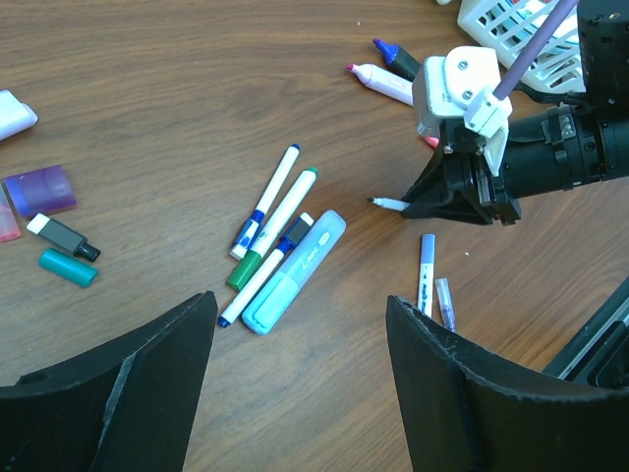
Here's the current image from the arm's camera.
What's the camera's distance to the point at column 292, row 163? Approximately 32.3 cm.
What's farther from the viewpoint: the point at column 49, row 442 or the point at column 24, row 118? The point at column 24, row 118.
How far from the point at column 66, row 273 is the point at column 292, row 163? Approximately 18.1 cm.
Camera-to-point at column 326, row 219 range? Approximately 32.1 cm.
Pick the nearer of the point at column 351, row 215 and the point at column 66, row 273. The point at column 66, row 273.
